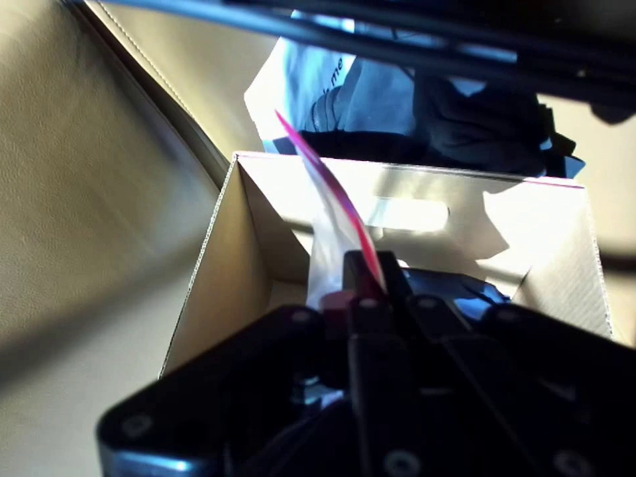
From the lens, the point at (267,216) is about 51.8 cm away.
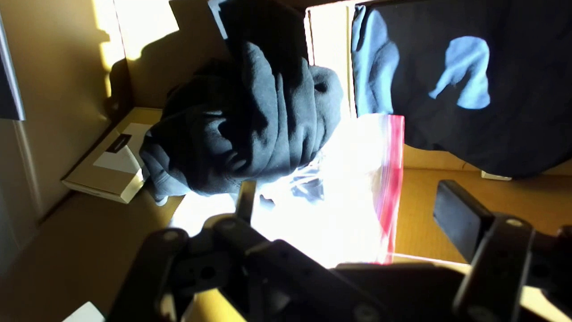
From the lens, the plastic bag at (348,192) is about 41.0 cm away.
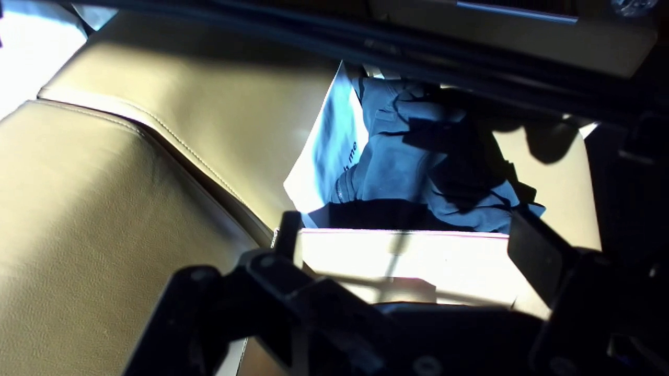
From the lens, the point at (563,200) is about 75.9 cm away.
